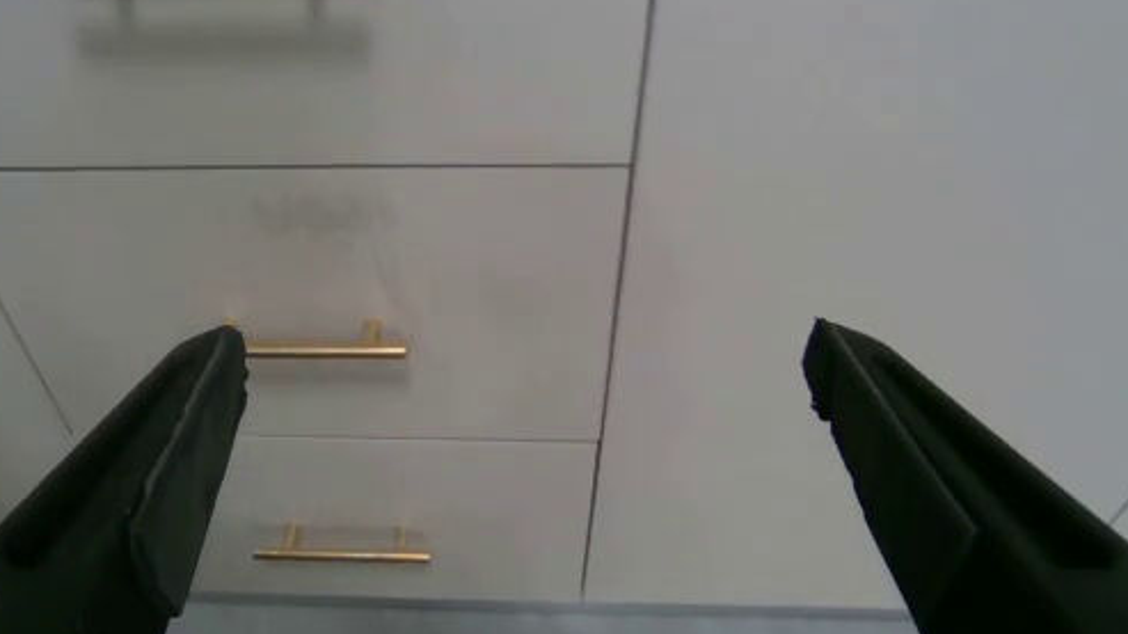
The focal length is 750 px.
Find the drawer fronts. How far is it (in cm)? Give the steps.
Position in the image: (319, 294)
Endpoints: (5, 305), (612, 305)
Apparent size = 612 - 5 = 607 px
Physical size ≈ 40.5 cm
Distance = focal length * physical size / apparent size = 750 * 40.5 / 607 = 50.0 cm
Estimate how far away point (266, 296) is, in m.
0.492
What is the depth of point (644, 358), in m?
0.527
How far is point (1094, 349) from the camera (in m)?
0.510
